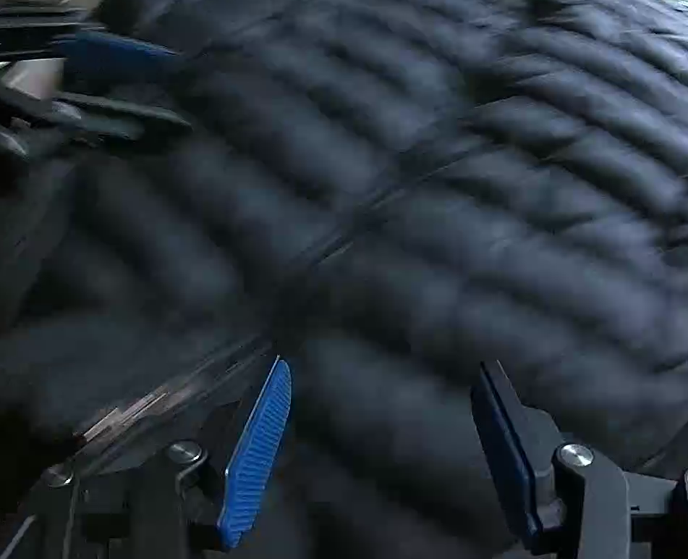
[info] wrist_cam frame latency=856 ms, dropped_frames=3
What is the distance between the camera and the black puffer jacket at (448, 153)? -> 18.0 centimeters
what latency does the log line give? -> the log line gives a latency of 856 ms.
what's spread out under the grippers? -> a dark, puffy quilted fabric fills most of the view.
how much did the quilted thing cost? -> there's no way to tell the price from the photo.
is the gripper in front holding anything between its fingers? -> no, nothing
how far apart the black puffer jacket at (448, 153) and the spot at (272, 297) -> 9.5 centimeters
